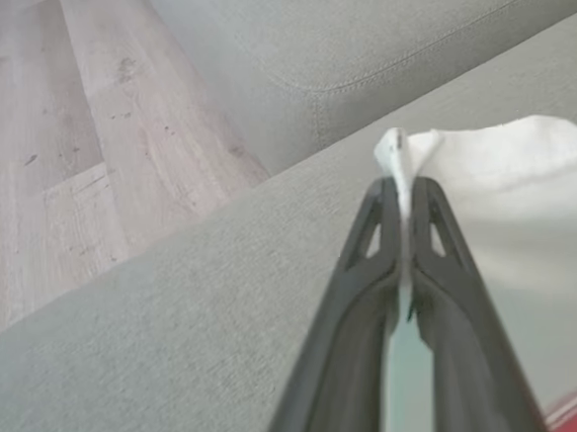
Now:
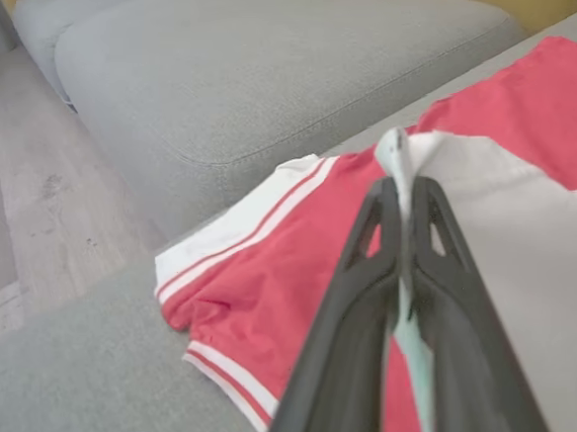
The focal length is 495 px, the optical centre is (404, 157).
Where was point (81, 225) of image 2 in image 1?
[157, 112]
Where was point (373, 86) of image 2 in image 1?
[469, 19]
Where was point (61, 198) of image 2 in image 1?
[135, 83]
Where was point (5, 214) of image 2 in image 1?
[85, 94]
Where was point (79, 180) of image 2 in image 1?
[151, 66]
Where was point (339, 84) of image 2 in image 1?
[434, 14]
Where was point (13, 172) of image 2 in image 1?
[87, 51]
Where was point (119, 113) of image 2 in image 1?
[205, 18]
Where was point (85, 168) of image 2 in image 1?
[156, 53]
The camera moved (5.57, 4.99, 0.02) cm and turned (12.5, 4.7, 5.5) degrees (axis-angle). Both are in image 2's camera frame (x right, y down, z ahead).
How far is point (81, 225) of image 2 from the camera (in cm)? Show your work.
Same point in image 1: (157, 112)
Lens distortion: small
With the camera's turn undone = (157, 112) rotated by (-12.5, -4.7, -5.5) degrees = (103, 248)
Parallax in y = 248 − 225 = 23 px
Pixels from centre = 248 − 157 = 91 px
Depth = (focal length × move down − pixels from centre × move ahead) / parallax = (495 × 4.99 − 91 × 0.02) / 23 = (2470.05 − 1.82) / 23 = 2468.23 / 23 = 107.3 cm
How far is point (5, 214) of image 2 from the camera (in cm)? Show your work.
Same point in image 1: (85, 94)
Lens distortion: too large to triangulate
Depth ≈ 118.5 cm
